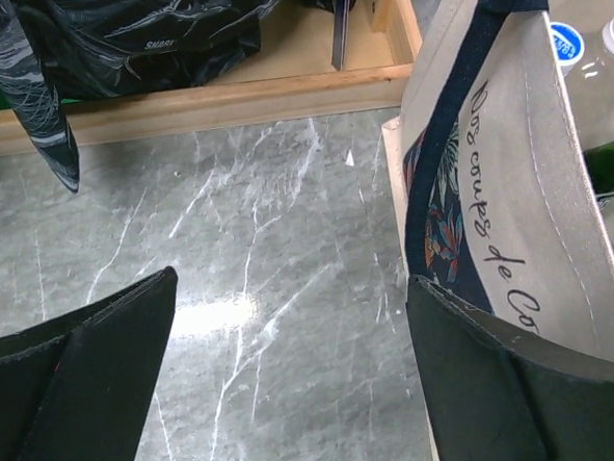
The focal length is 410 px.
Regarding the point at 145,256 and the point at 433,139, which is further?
the point at 145,256

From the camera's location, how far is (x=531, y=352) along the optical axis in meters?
0.079

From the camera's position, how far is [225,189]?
41.2 centimetres

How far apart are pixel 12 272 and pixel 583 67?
1.622 ft

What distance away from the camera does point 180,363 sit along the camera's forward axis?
14.25 inches

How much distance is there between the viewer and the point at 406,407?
0.363 meters

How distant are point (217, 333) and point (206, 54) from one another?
286mm

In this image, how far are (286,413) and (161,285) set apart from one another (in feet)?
0.870

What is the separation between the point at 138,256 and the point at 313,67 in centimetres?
27.3

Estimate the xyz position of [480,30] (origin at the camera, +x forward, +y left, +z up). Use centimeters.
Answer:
(18.6, -8.0, 9.2)

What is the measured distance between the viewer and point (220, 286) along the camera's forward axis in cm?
38.4

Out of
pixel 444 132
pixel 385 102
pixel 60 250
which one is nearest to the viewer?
pixel 444 132

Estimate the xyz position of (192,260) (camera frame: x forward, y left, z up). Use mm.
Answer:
(389, 109, -29)

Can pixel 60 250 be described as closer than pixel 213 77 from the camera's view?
Yes

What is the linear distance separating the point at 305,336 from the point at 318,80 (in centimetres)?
24.4

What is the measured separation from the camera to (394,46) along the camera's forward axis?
453 mm

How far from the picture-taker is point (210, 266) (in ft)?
1.274

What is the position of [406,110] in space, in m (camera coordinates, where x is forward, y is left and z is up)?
(0.363, -0.089, 0.106)

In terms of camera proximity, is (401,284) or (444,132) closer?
(444,132)

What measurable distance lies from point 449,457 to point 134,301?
3.71 inches

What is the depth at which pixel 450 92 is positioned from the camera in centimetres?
21.8

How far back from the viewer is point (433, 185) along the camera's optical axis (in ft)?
0.887

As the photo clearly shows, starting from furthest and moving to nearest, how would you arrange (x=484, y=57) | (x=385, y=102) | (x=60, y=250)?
(x=385, y=102) → (x=60, y=250) → (x=484, y=57)
